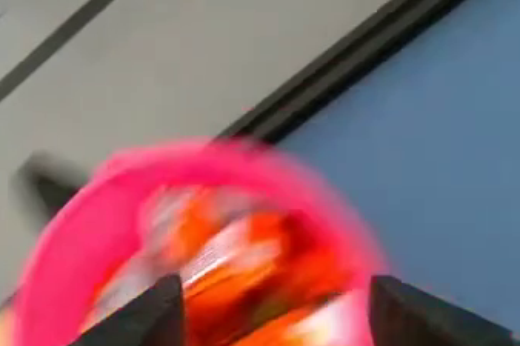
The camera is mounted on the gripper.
tcp to the pink basket seen at (x=91, y=237) along the approach axis, how far
A. 4.7 centimetres
B. 9.6 centimetres
=> B.
Looking at the image, how far left or right of the fingertips is the pink basket seen at (x=91, y=237)?
A. 7.0 centimetres right
B. 7.0 centimetres left
=> B.
